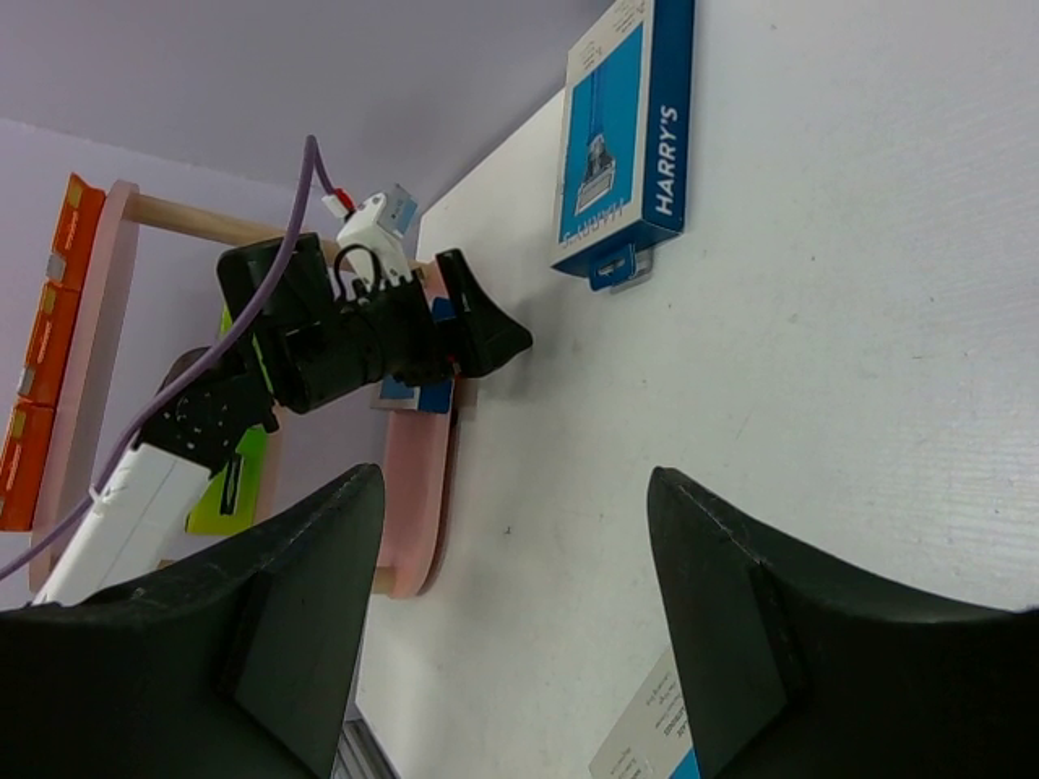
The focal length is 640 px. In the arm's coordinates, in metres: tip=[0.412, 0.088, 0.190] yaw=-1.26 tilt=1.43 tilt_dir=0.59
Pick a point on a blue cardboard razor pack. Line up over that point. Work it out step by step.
Blue cardboard razor pack: at (629, 68)
Where the gripper would land: (970, 530)
Gap right in the picture ~ -0.115 m
Gap up in the picture ~ 0.325 m
Picture right, in the arm's axes = (cos(yaw), sin(yaw)) = (cos(-1.26), sin(-1.26)) = (0.306, -0.952)
Picture up, in the arm's axes = (-sin(yaw), cos(yaw)) = (0.952, 0.306)
Move = gap right * picture right + gap up * picture up = -0.115 * (0.306, -0.952) + 0.325 * (0.952, 0.306) = (0.274, 0.209) m
New position = tip + move = (0.412, 0.088) + (0.274, 0.209) = (0.686, 0.297) m
Length of the move = sqrt(0.274**2 + 0.209**2) = 0.345 m
Already lined up (within 0.02 m)? 0.345 >= 0.02, so no
